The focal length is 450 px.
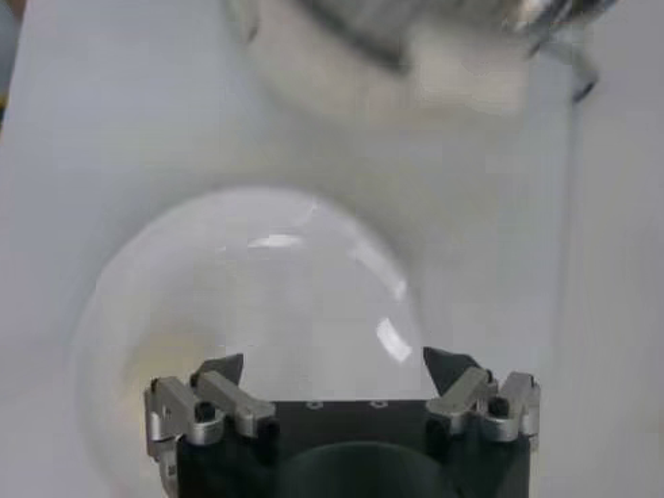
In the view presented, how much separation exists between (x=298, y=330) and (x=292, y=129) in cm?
19.6

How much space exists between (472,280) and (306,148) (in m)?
0.232

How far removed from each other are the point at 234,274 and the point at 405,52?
234mm

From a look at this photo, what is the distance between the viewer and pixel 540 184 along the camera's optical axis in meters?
0.537

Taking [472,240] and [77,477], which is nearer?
[77,477]

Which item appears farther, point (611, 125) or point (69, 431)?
point (611, 125)

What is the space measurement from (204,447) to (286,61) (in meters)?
0.310

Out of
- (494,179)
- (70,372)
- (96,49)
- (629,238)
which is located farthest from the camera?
(629,238)

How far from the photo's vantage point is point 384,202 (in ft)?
1.535

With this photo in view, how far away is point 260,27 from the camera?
352 mm

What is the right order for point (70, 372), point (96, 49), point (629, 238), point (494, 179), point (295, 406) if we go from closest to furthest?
point (295, 406) < point (70, 372) < point (96, 49) < point (494, 179) < point (629, 238)

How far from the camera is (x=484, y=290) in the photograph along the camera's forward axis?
503mm

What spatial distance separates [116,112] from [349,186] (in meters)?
0.226

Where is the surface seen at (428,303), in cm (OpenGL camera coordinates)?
(10.2, -5.8, -47.8)

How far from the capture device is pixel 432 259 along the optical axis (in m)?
0.483

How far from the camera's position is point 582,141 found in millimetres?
559

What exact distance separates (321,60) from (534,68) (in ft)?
1.110

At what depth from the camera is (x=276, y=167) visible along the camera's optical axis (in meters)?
0.432

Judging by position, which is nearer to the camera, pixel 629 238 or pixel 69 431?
pixel 69 431

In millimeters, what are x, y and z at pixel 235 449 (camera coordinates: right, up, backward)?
(-31, -65, -141)

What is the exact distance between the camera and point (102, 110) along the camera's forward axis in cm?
38.2

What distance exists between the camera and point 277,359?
416 millimetres

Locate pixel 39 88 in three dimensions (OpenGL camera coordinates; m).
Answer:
(-0.247, 0.135, -0.366)
